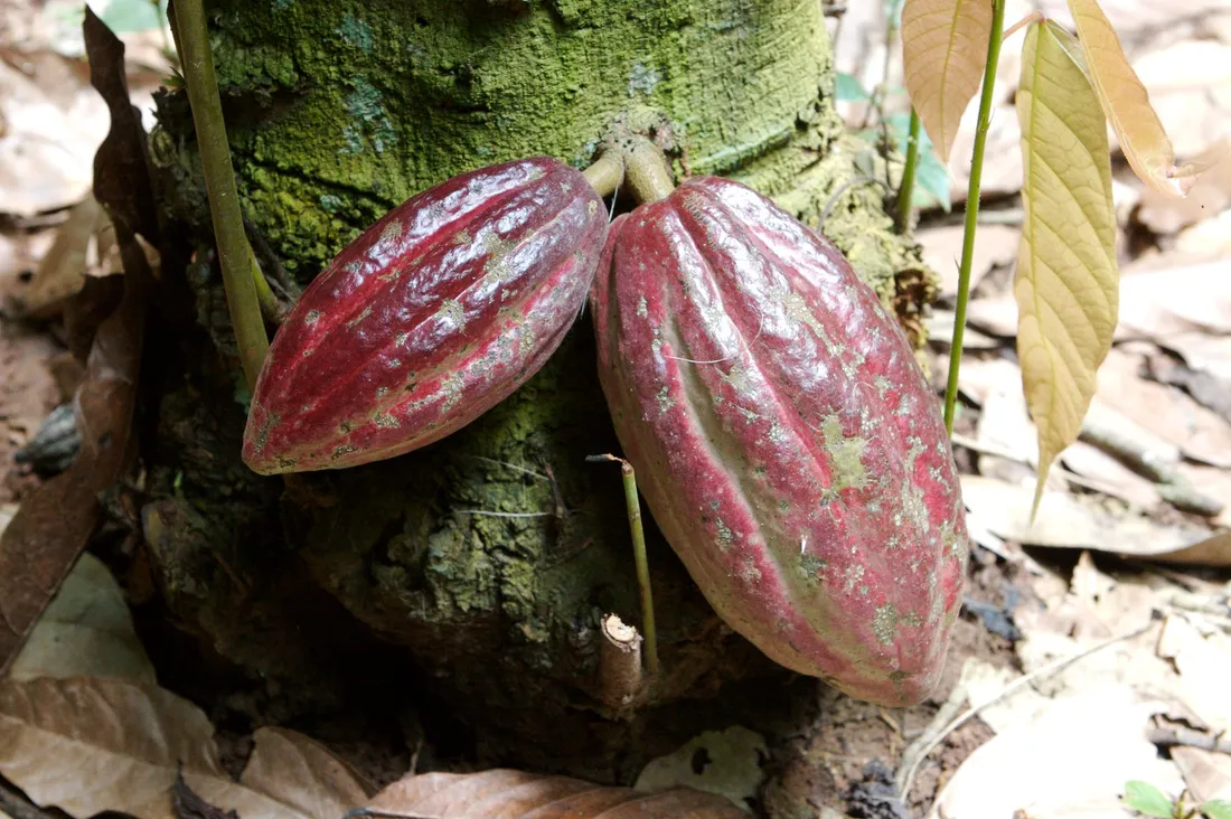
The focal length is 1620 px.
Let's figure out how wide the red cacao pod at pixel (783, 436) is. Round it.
Approx. 9 cm
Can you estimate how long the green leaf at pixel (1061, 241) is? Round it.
Approx. 15 cm
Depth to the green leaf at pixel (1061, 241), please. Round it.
Approx. 50 cm
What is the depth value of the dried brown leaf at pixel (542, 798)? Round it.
Approx. 54 cm
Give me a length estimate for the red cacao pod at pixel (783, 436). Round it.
Approx. 16 cm
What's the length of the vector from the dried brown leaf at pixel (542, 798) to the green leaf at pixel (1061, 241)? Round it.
Approx. 25 cm
